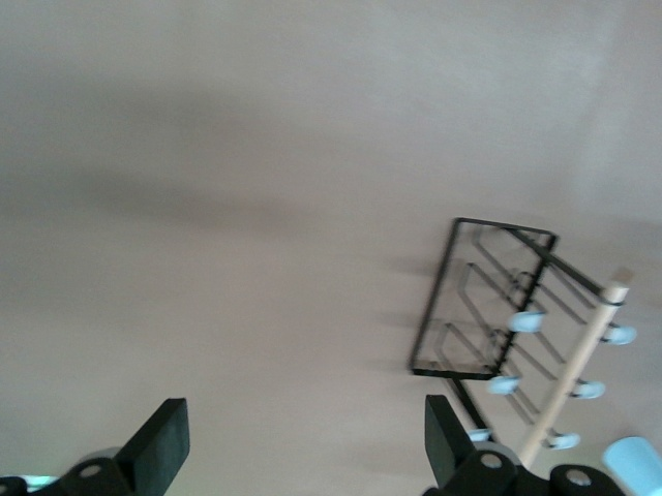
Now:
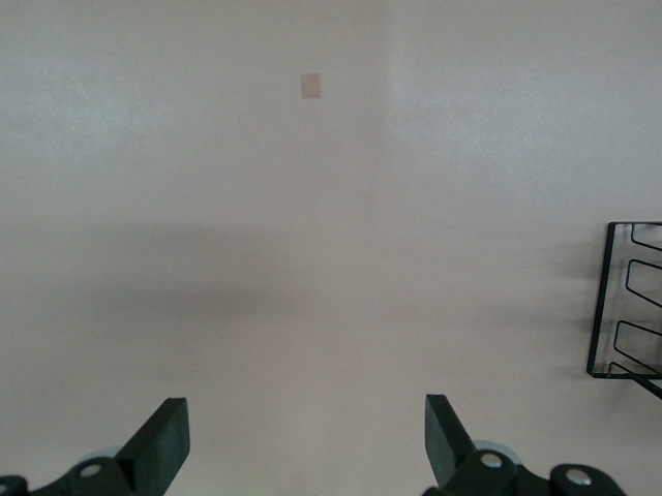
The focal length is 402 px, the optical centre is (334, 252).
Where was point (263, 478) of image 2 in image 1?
[42, 446]
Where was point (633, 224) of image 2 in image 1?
[480, 224]
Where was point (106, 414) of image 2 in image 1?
out of view
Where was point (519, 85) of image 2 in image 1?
[376, 26]
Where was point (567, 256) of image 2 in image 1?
[404, 248]
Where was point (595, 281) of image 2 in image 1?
[430, 278]
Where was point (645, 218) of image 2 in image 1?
[494, 218]
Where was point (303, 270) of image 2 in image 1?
[79, 224]
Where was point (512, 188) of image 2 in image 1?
[351, 161]
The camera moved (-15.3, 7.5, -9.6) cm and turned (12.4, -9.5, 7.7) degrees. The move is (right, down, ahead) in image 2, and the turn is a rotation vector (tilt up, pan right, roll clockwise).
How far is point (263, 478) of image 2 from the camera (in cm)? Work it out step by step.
In image 1: (42, 446)
Lens distortion: small
With the camera's turn undone = (42, 446) rotated by (-12.4, 9.5, -7.7) degrees = (135, 577)
Disparity in x = 135 - 263 = -128 px
Pixels from centre = 135 - 334 = -199 px
Depth = (focal length * move right - pixels from centre * move ahead) / disparity = (402 * (-15.3) - (-199) * (-9.6)) / (-128) = (-6150.6 - 1910.4) / (-128) = -8061 / (-128) = 63.0 cm
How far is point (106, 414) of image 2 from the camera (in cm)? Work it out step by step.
In image 1: out of view, so can't triangulate
Estimated depth ≈ 60.6 cm
